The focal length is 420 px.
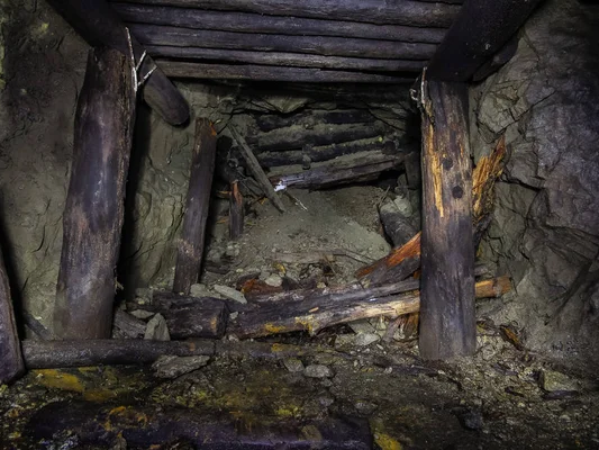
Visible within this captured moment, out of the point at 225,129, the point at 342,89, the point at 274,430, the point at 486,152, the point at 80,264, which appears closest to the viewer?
the point at 274,430

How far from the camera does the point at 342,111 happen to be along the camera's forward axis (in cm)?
559

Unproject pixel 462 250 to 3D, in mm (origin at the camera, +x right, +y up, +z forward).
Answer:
(1160, -180, 3013)

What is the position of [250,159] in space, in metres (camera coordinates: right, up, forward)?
(-0.66, 0.88, 5.62)

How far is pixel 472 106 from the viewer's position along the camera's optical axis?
3412 mm

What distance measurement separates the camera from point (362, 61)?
3.26 metres

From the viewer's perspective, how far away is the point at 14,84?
105 inches

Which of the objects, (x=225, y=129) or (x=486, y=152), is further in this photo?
(x=225, y=129)

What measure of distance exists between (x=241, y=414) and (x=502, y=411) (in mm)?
1463

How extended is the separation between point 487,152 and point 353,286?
1524 millimetres

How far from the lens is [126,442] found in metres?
1.98

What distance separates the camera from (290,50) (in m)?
3.04

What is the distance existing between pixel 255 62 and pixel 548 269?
263cm

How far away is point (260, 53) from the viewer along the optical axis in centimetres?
317

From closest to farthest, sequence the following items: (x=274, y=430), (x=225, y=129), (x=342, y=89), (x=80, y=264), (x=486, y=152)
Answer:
(x=274, y=430), (x=80, y=264), (x=486, y=152), (x=342, y=89), (x=225, y=129)

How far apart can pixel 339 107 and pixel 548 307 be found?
3559 mm

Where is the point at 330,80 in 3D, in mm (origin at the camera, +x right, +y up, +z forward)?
(261, 1204, 3507)

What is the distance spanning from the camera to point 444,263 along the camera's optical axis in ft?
9.91

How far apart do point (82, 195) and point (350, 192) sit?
4.11 m

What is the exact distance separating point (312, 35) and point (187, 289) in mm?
2549

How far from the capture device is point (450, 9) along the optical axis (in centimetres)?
265

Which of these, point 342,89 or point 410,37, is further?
point 342,89

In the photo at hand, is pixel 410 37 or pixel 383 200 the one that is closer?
pixel 410 37
